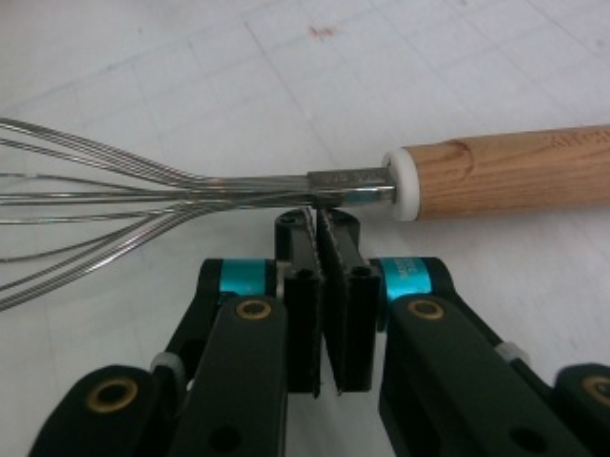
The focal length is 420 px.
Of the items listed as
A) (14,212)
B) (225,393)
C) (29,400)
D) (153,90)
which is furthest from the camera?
(153,90)

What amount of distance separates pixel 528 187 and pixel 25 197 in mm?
148

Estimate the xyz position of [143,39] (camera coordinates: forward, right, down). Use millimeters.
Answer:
(163, -66, -78)

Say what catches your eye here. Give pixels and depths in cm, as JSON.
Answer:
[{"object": "whisk", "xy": [525, 172], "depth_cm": 10.3}]

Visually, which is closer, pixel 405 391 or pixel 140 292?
pixel 405 391

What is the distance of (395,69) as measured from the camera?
0.145 m

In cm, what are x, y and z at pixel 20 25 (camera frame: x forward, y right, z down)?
(17.5, -12.9, -9.2)

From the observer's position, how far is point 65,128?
144 millimetres

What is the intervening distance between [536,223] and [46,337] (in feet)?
0.451

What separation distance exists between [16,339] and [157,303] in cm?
4.1

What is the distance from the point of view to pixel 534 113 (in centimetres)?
13.3

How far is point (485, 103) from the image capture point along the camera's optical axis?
136 millimetres

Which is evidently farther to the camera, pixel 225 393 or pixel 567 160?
pixel 567 160

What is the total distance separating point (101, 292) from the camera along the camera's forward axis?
0.375 feet

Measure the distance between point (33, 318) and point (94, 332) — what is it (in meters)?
0.020

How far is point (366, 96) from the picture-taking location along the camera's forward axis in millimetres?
140

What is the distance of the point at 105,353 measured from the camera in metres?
0.106

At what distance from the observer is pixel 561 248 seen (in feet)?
0.369
